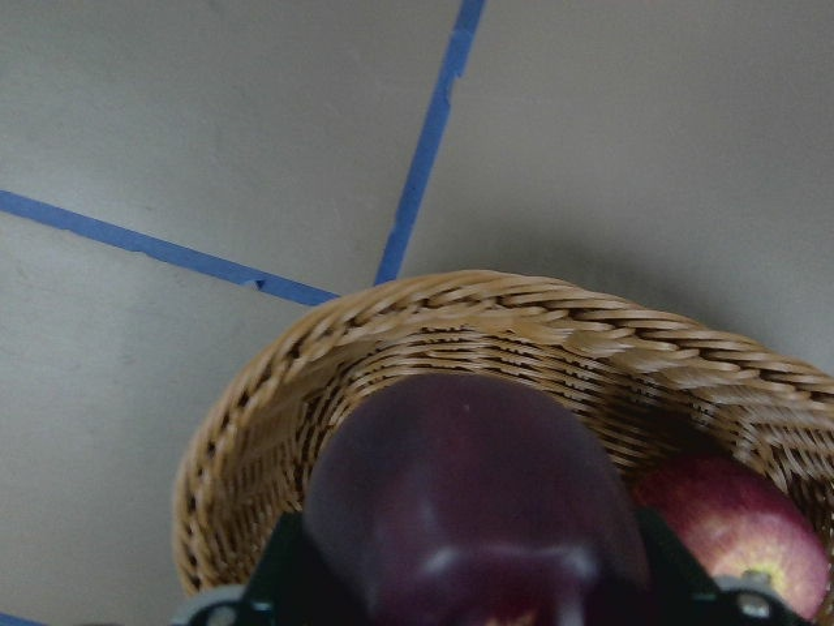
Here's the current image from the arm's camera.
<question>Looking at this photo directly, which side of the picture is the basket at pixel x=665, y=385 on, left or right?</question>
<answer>right</answer>
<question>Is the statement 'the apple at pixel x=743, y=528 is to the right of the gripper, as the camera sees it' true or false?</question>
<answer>true</answer>
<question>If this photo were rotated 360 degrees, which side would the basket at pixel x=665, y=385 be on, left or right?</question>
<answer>right</answer>
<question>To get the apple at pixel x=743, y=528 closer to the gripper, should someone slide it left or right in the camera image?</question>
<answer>left</answer>
